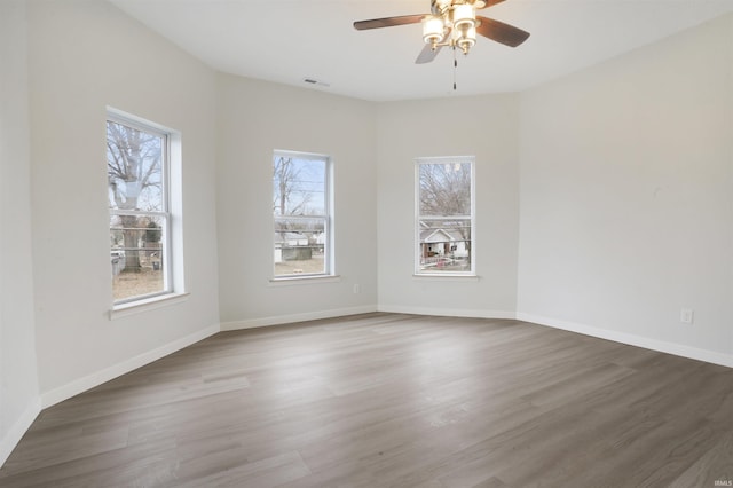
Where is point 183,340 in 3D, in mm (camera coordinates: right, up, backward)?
(-1805, -956, -3604)

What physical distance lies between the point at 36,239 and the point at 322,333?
2.59m

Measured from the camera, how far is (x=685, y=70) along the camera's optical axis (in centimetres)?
323

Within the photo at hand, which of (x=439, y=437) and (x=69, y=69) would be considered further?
(x=69, y=69)

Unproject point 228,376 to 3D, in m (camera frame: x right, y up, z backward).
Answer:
(-1.10, -1.05, -2.90)

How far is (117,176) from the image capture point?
3.06m

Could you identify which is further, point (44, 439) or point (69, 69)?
point (69, 69)

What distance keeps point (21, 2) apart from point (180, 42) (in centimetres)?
135

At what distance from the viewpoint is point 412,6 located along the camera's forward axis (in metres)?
2.76

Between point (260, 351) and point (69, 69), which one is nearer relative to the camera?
point (69, 69)

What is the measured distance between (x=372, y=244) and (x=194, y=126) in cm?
256

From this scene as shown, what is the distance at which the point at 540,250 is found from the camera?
4.48m

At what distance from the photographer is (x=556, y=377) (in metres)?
2.87

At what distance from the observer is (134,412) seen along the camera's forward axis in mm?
2314

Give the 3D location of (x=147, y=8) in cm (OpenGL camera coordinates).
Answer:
(-172, 184, -286)

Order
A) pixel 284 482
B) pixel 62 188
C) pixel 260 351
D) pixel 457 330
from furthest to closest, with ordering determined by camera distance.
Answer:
pixel 457 330 → pixel 260 351 → pixel 62 188 → pixel 284 482

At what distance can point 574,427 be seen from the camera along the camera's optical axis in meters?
2.12

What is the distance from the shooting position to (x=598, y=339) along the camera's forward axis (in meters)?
3.86

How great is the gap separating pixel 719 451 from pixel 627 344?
6.44 ft

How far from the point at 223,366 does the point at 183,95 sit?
8.51ft

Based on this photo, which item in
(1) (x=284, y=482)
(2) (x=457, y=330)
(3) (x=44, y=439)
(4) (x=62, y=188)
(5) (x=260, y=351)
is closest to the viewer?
(1) (x=284, y=482)

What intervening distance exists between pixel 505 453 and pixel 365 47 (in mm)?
3383

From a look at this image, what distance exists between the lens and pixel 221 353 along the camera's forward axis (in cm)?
343
